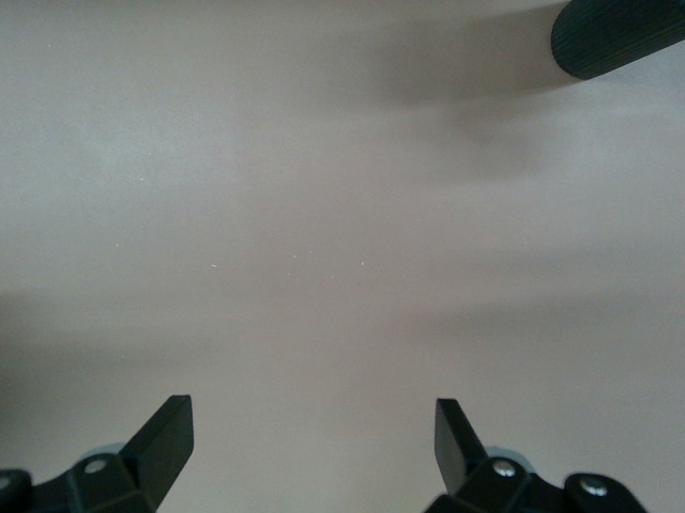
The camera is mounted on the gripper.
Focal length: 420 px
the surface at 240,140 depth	52 centimeters
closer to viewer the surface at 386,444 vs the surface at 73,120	the surface at 73,120
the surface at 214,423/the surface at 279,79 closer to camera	the surface at 279,79
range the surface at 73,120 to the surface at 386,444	61 centimeters
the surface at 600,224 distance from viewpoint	54 centimeters
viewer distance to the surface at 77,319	57 centimeters
